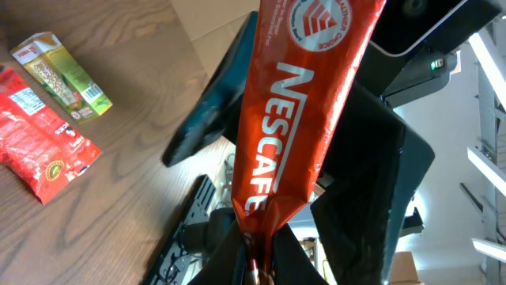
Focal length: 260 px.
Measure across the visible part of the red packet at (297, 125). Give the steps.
True span: about 2.8 cm
Endpoints: (243, 104), (331, 138)
Span in pixels = sqrt((331 - 243)^2 + (138 - 104)^2) = 94 px
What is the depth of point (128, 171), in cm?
50.6
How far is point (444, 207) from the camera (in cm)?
373.6
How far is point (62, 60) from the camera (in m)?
0.376
